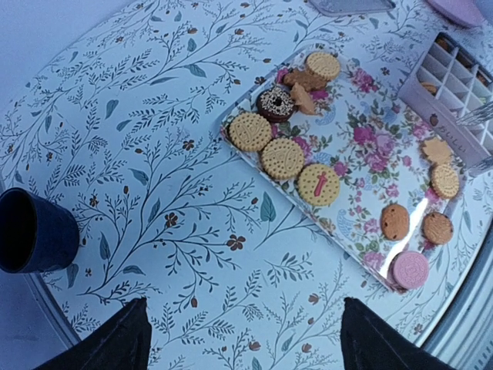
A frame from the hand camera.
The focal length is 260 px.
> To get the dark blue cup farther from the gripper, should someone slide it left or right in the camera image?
left
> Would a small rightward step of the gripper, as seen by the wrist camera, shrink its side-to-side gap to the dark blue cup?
no
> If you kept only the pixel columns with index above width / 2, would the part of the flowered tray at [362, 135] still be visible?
yes
